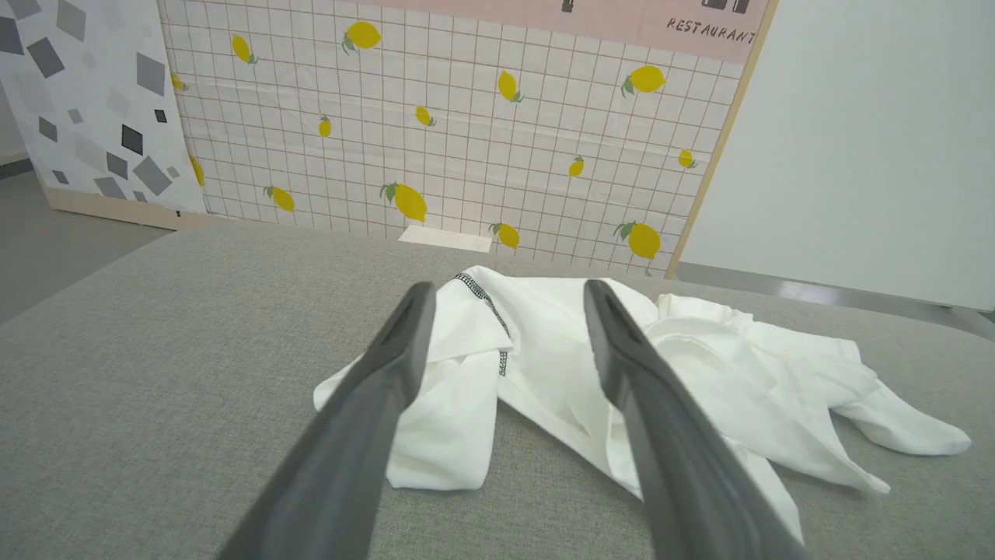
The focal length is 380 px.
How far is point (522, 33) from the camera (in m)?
0.770
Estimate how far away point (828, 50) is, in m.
0.851
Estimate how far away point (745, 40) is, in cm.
73.1
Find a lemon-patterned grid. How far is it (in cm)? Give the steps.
Pixel: (482, 148)
Edge pixels: (179, 94), (705, 166)
Span in the image = sqrt((705 - 179)^2 + (166 - 94)^2) = 531 px
Real span: about 124.7 cm
Depth = focal length * real span / span in the image = 380 * 124.7 / 531 = 89.2 cm
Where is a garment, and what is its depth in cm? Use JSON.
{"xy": [765, 374], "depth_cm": 26.7}
